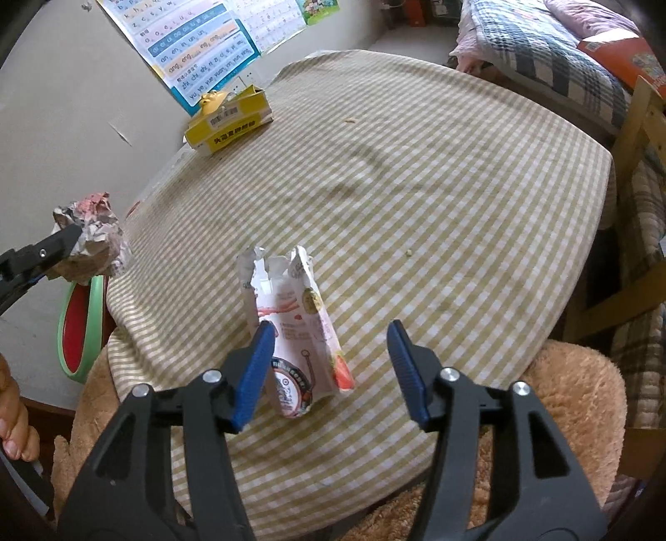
(1) Estimate how far the point at <283, 429> lies from the point at <434, 427> in the physical scene. (in millimetres)
Solution: 112 mm
(2) How far is the point at <283, 429> from where the picture was taken, in millimetres?
Solution: 136 mm
(3) Estimate the distance between the camera and the point at <454, 90>. (in millimetres)
Solution: 223 mm
